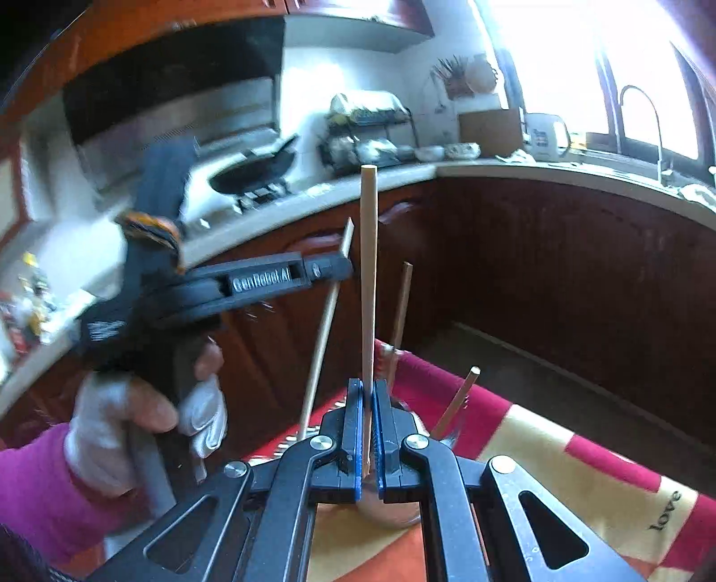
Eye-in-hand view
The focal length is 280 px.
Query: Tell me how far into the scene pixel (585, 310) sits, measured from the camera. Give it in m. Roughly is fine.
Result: 0.69 m.
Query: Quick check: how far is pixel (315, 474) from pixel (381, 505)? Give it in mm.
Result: 209 mm.
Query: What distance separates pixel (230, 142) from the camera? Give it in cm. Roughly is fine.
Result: 90 cm.
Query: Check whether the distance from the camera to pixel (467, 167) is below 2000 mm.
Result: Yes.
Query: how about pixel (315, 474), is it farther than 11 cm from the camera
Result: No.
